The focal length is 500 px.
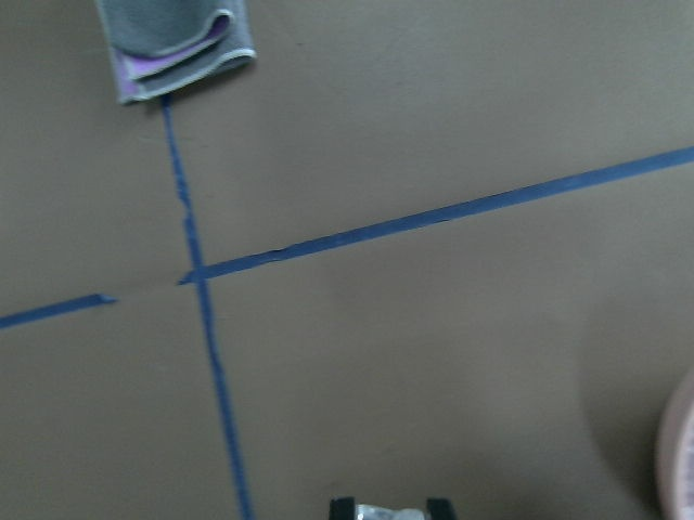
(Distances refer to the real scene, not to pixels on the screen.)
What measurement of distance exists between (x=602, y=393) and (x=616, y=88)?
0.21 m

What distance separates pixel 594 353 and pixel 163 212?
1.090 feet

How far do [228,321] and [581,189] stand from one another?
10.65 inches

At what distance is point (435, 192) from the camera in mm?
360

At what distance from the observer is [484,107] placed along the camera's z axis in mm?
358

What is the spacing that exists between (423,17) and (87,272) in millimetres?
330

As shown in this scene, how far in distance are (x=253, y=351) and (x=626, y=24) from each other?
352 mm

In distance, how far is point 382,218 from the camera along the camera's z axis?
365 millimetres

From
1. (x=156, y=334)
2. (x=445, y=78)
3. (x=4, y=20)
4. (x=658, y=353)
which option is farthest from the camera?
(x=4, y=20)

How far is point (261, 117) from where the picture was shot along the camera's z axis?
0.39 meters

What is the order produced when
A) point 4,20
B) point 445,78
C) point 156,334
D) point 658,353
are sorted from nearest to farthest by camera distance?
1. point 658,353
2. point 445,78
3. point 156,334
4. point 4,20

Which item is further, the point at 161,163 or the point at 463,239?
the point at 161,163

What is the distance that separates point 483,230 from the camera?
35.2 centimetres

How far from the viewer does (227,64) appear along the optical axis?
390mm

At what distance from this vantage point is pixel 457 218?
1.166 ft

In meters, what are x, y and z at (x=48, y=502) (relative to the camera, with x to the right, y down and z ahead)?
(-0.240, 0.195, 0.398)

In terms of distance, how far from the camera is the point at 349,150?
374mm

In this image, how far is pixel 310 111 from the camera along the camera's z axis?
382 mm

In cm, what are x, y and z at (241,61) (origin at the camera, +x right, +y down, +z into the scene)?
(-8.3, -15.3, 38.8)

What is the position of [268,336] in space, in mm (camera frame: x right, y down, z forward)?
(-60, 58, 374)

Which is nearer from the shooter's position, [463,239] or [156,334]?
[463,239]

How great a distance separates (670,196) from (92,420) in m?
0.45

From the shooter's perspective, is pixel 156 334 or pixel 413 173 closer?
pixel 413 173
